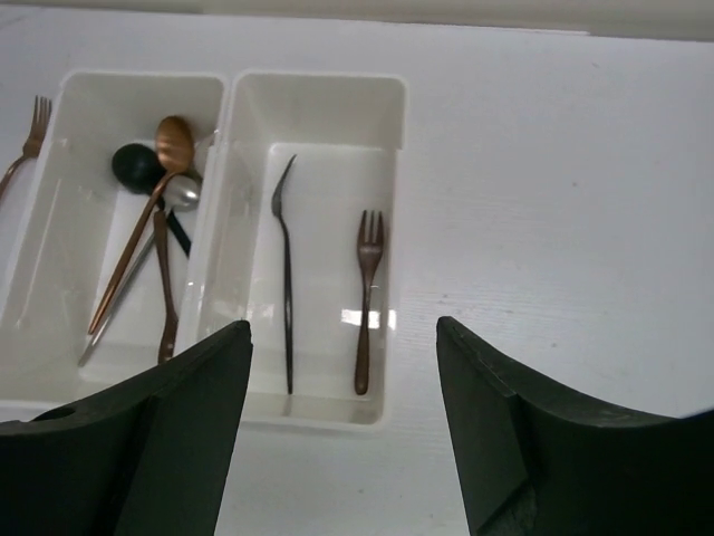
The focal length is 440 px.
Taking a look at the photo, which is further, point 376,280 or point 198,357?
point 376,280

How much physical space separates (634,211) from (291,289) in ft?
1.060

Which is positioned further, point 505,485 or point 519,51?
point 519,51

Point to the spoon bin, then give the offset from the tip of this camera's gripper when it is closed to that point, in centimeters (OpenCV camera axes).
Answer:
(145, 80), offset (-17.2, -17.7, 21.3)

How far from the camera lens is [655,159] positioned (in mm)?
417

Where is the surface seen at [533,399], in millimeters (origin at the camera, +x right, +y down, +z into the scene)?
(31, 23, 78)

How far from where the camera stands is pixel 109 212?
0.418 m

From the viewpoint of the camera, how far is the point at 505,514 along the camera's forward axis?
0.080m

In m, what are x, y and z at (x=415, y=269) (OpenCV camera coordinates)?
(0.051, -0.001, 0.399)

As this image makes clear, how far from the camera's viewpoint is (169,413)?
0.280ft

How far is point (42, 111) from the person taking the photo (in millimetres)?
457

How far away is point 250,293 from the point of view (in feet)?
1.302

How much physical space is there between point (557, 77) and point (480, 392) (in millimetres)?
448

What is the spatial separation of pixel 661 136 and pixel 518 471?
46.9 centimetres

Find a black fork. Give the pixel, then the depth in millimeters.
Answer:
[286, 268], 398 millimeters

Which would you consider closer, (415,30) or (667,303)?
(667,303)

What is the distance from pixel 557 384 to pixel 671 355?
36.8 cm

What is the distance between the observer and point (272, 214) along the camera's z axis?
415 millimetres

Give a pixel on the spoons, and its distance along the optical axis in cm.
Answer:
(160, 216), 40.5 cm

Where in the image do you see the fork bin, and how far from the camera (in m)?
[317, 80], 0.355 m

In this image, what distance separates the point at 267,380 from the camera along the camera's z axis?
14.88 inches

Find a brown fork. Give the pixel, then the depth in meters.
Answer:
(366, 302), 0.387 meters
